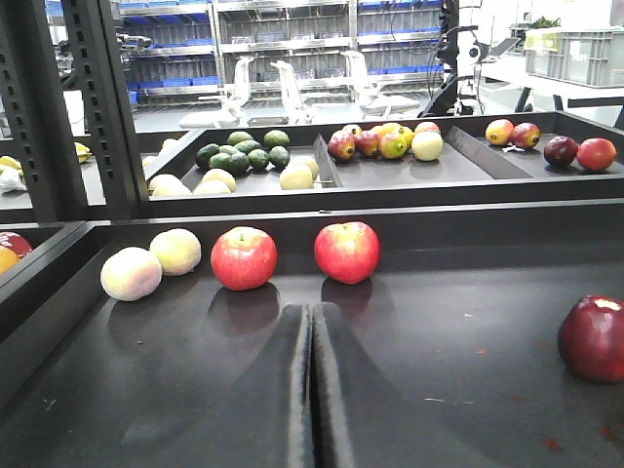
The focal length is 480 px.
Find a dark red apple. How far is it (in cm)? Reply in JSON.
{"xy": [244, 255], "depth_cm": 68.8}
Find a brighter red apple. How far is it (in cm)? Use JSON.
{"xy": [590, 338], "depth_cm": 47.5}
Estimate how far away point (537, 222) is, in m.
0.80
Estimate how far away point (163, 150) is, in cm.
137.9
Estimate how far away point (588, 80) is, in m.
2.00
